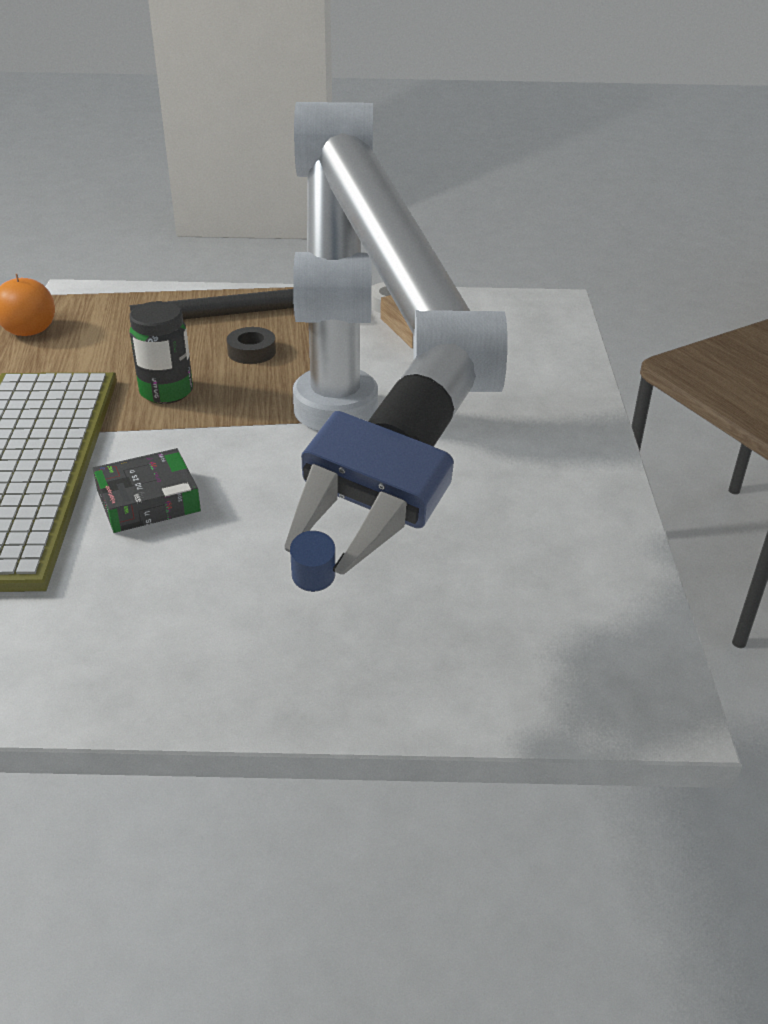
From the jar near (160, 352) to the cylinder near (312, 561) it is 0.5 metres.
Out of the jar near (160, 352) and the cylinder near (312, 561), the one further from the camera is the jar.
The distance between the lens and the box near (146, 490) is 0.9 metres.
The range from the camera to pixel (558, 242) is 3.6 metres.
The estimated depth of pixel (741, 309) from the camera is 3.2 metres.
Of pixel (122, 839) and pixel (303, 331), the one sitting further away is pixel (122, 839).
